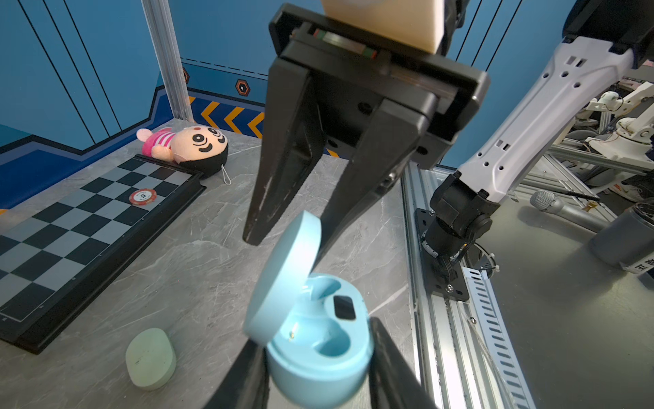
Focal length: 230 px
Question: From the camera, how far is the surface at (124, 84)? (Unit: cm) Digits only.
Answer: 57.7

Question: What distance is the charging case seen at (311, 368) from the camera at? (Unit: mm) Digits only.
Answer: 67

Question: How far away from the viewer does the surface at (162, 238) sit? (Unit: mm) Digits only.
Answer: 396

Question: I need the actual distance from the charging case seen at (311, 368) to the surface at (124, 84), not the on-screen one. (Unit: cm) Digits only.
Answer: 77.5

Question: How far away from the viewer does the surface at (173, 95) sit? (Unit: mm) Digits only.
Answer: 713

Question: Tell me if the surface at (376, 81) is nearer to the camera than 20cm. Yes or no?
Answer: Yes.

